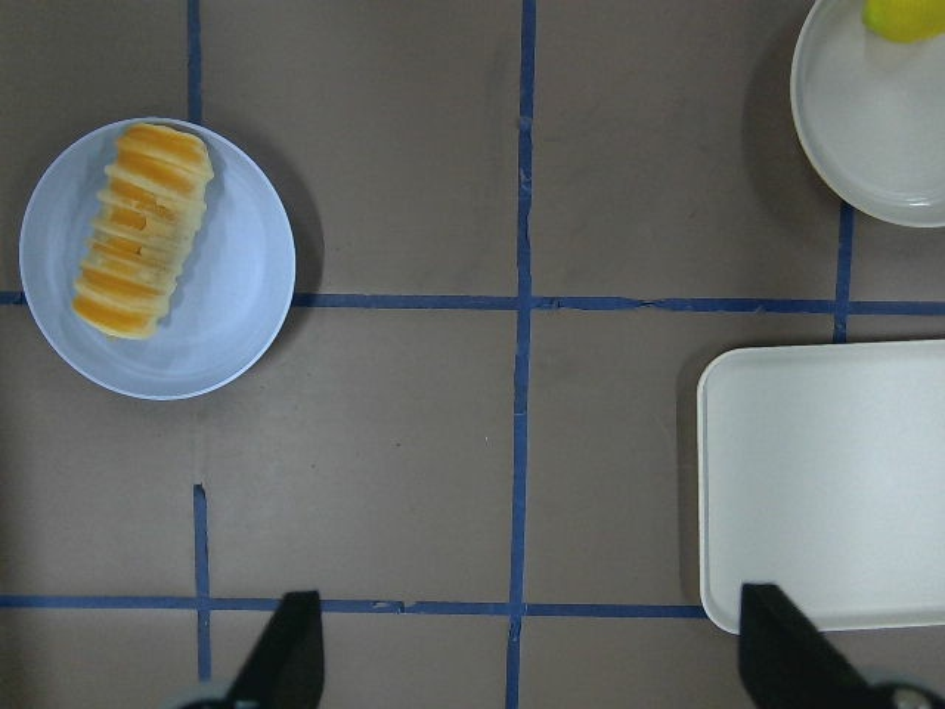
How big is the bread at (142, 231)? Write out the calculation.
True size ≈ 14.9 cm
Opposite edges: (112, 334), (173, 128)
Size in the image = sqrt((173 - 112)^2 + (334 - 128)^2) = 215 px
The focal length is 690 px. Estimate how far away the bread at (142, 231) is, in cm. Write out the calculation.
Depth = focal length * true size / size in the image = 690 * 14.9 / 215 = 47.8 cm
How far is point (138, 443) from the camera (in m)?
0.53
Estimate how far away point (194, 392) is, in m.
0.50
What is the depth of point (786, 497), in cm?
52.7
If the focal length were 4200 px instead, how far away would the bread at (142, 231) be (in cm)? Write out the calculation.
Depth = focal length * true size / size in the image = 4200 * 14.9 / 215 = 291.1 cm
